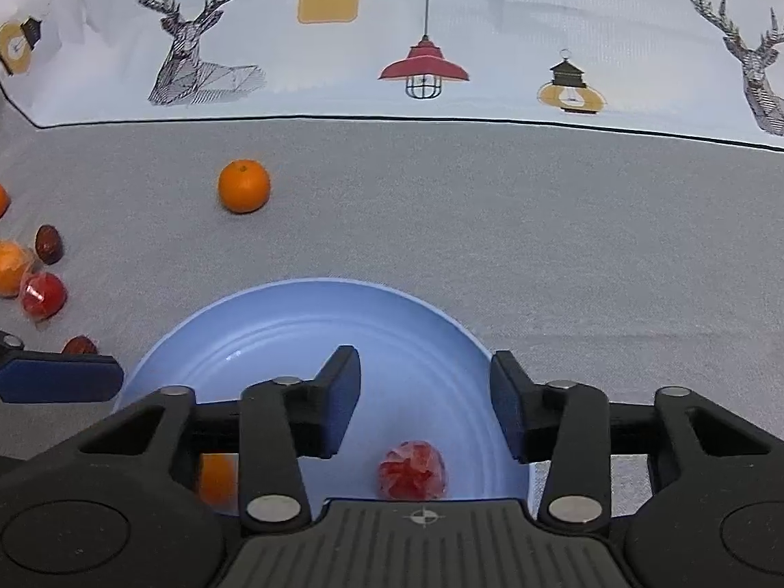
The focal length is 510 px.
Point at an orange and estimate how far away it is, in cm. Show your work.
Location: (242, 181)
Endpoints: (243, 159), (243, 213)
Apparent size = 213 - 159 = 54 px
Real size ≈ 3.7 cm
Distance = focal length × real size / apparent size = 510 × 3.7 / 54 = 34.9 cm
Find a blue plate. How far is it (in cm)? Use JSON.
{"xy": [424, 369], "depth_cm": 25.4}
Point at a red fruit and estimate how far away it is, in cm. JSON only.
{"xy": [413, 469], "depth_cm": 19.8}
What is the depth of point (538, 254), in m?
0.323
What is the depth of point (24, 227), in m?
0.325
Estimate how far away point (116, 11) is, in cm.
47.4
